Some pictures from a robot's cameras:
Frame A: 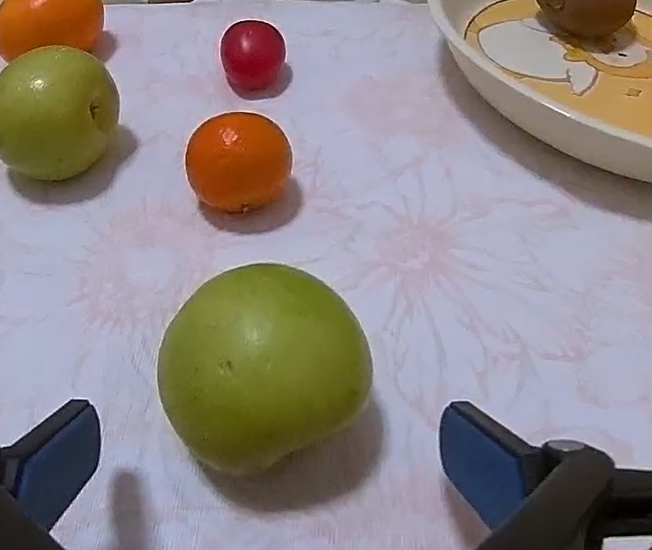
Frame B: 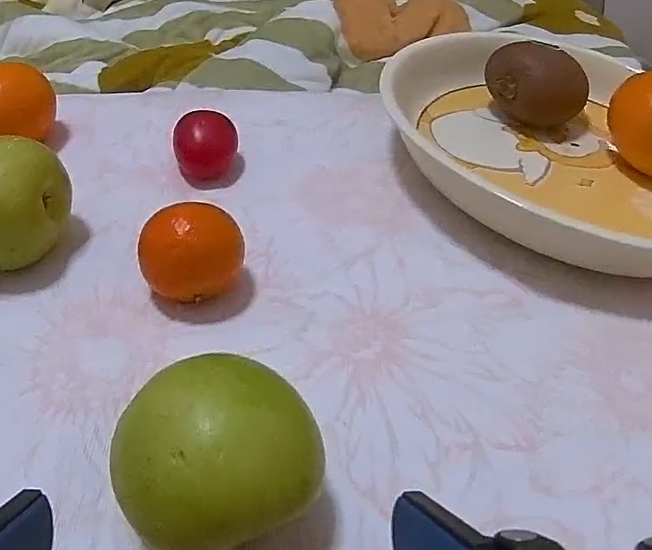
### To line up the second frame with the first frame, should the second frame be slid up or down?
up

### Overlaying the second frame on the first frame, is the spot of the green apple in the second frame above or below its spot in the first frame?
below

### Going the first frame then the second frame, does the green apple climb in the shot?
no

